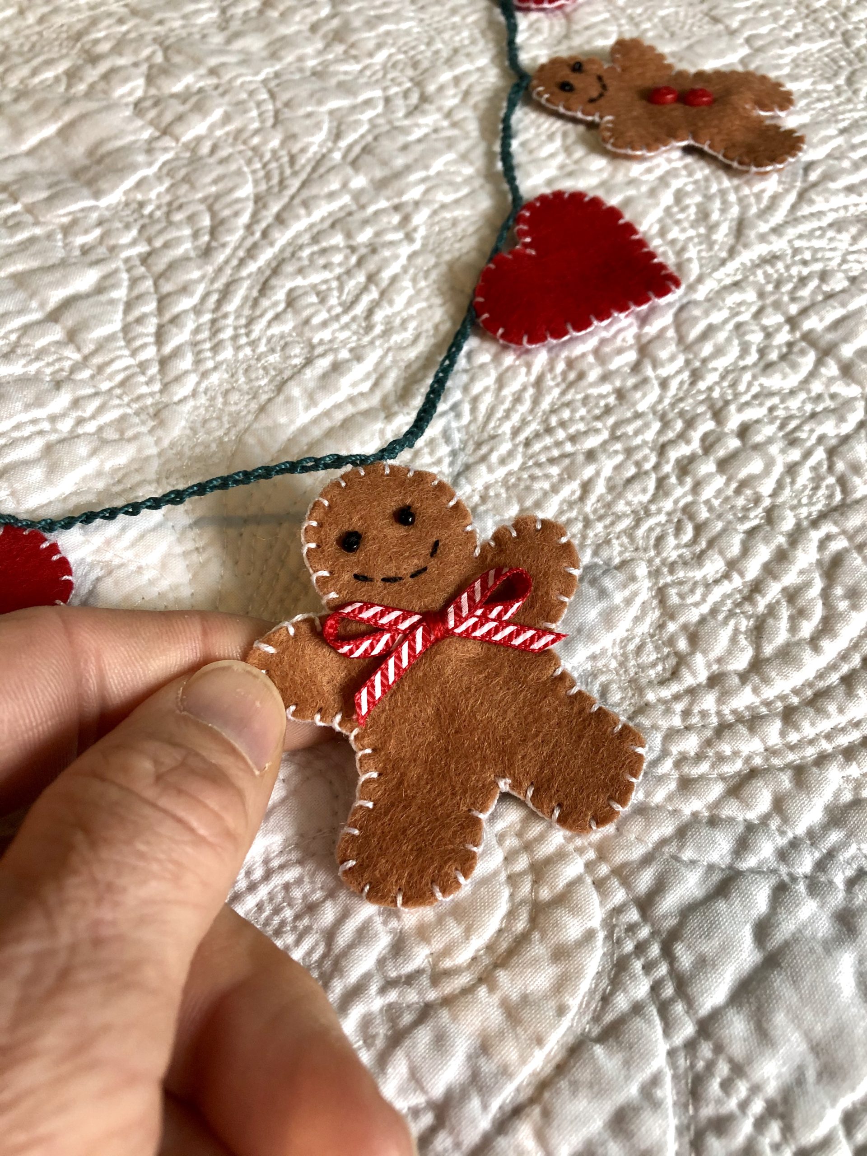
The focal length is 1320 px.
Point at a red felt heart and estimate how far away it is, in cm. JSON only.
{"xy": [569, 273], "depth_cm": 26.4}
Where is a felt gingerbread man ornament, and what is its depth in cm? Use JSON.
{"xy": [442, 679], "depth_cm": 20.7}
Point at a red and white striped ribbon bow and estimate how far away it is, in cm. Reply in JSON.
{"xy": [431, 629], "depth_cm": 20.8}
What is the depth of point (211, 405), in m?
0.254
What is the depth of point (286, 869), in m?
0.204
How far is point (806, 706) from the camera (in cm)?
21.5
